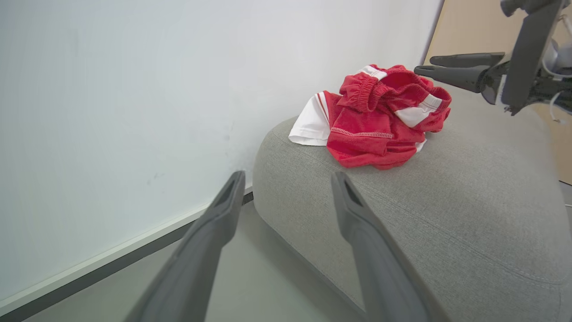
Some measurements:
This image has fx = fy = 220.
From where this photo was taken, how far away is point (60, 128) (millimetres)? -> 320 mm
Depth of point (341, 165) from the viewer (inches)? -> 14 in
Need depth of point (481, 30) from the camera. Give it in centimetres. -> 85 cm
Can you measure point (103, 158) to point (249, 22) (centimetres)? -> 40 cm
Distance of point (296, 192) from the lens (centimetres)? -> 41 cm
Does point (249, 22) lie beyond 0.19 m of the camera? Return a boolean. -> True
